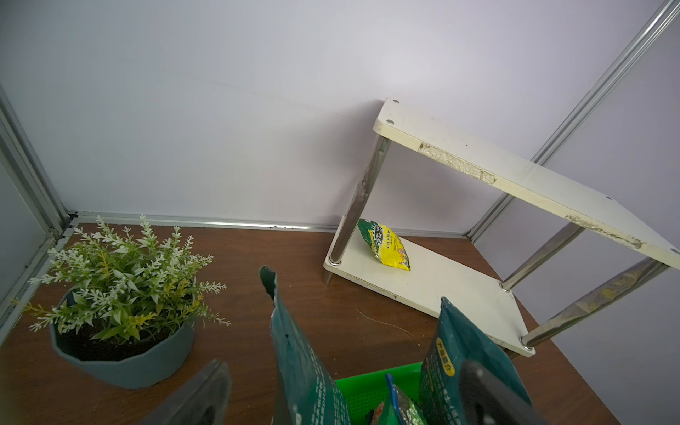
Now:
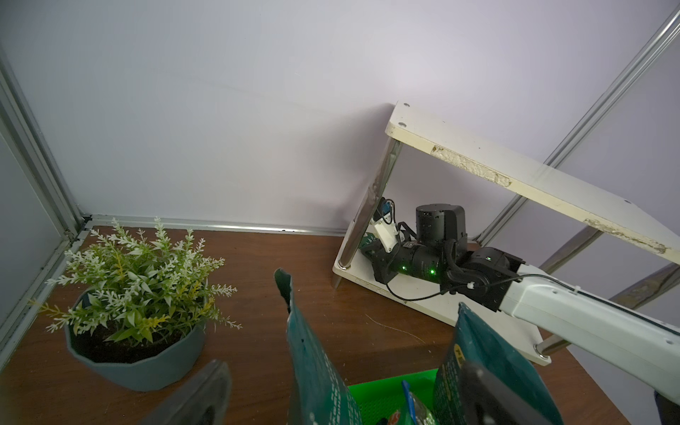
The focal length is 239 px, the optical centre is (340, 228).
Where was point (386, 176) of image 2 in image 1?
[375, 173]
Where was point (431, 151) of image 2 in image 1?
[419, 148]
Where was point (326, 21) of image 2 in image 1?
[315, 16]
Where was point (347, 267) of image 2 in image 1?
[338, 263]
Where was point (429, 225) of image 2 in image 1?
moved
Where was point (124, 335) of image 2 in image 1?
[110, 333]
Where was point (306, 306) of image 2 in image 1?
[296, 302]
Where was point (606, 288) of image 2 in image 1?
[586, 282]
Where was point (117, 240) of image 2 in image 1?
[102, 238]
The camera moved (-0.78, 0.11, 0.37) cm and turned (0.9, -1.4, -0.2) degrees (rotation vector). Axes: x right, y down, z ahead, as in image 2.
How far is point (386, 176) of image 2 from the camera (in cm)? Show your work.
Same point in image 1: (375, 173)
Lens distortion: small
Without the rotation = (375, 173) rotated by (-0.9, 1.4, 0.2) degrees = (381, 177)
Disparity in x = 381 - 386 = -5 px, too small to triangulate
Depth by eye ≈ 40.5 cm
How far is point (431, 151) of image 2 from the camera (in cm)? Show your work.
Same point in image 1: (419, 148)
Lens distortion: small
Without the rotation = (419, 148) rotated by (-0.9, 1.4, 0.2) degrees = (425, 152)
Disparity in x = 425 - 431 = -6 px, too small to triangulate
Depth by eye ≈ 34.2 cm
